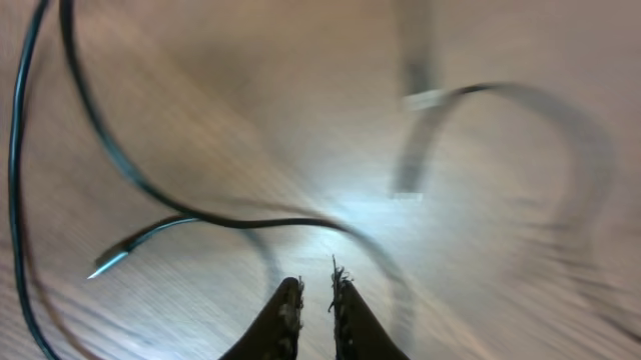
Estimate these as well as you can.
In camera coordinates, pixel (402, 60) has a depth of 27 centimetres.
Pixel (594, 79) lies at a distance from pixel (63, 184) of about 46 centimetres.
The estimated depth of pixel (111, 338) from the camera is 24 centimetres.
Taking depth into account, pixel (615, 188) and pixel (587, 179) are 3 centimetres apart.
The depth at pixel (615, 188) is 31 centimetres.
The image puts pixel (594, 79) at a depth of 30 centimetres.
Along the camera's viewing axis, pixel (613, 204) is 31 centimetres out.
